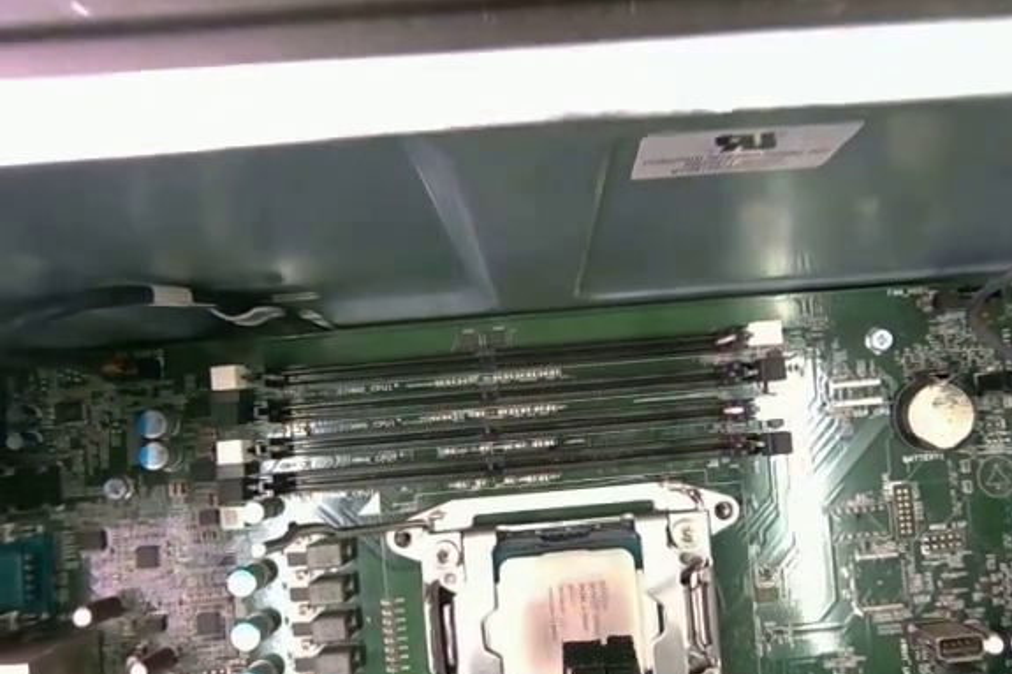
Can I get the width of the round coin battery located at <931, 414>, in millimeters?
23
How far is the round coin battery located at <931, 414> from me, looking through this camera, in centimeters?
20.4
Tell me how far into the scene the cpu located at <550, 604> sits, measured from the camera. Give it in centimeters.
19.6
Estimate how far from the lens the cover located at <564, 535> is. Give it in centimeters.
20.0
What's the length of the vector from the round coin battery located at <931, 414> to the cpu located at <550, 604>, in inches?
4.9
